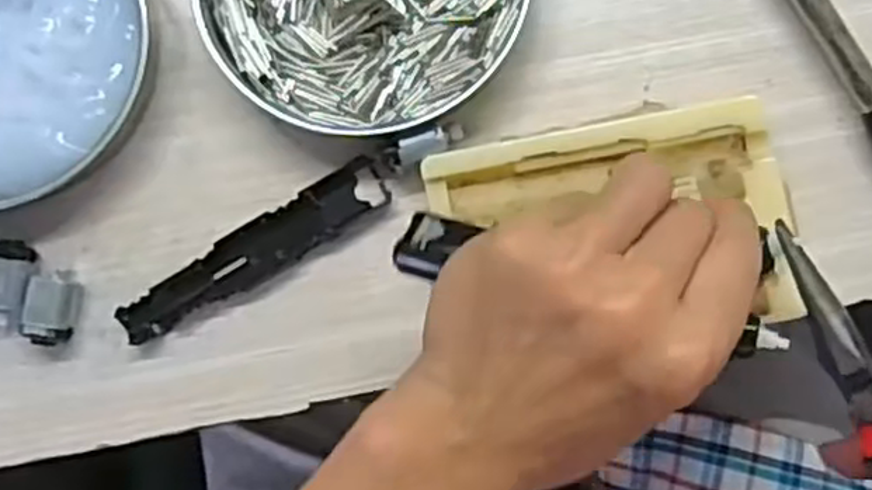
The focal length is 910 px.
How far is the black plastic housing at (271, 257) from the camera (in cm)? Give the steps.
Edge pixels: (124, 330), (397, 168)
Actual span ≈ 13.1 cm
Span in the image = √((397 − 124)² + (330 − 168)²) = 317 px
Depth = focal length × actual span / span in the image = 910 × 13.1 / 317 = 37.6 cm
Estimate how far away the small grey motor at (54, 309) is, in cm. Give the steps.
Edge pixels: (50, 272), (50, 347)
Actual span ≈ 3.0 cm
Span in the image = 347 − 272 = 75 px
Depth = focal length × actual span / span in the image = 910 × 3.0 / 75 = 36.4 cm
